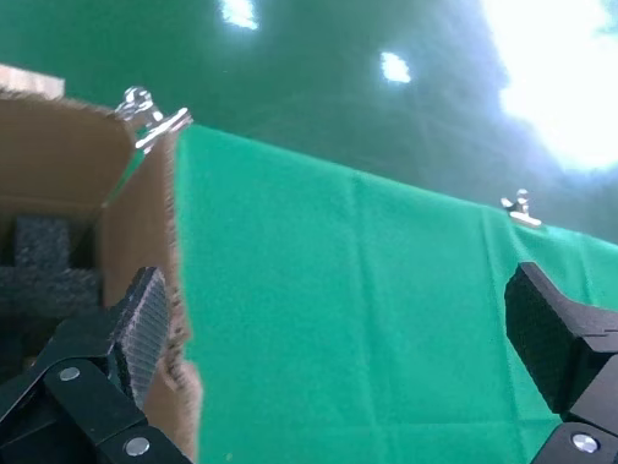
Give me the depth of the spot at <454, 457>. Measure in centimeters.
67.7 cm

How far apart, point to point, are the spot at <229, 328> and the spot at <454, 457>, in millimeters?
349 mm

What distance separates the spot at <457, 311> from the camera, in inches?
30.3 in

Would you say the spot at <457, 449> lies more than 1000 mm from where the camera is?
No

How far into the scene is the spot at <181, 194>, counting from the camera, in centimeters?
58.9 cm

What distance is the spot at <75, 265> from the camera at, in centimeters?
47.2 cm

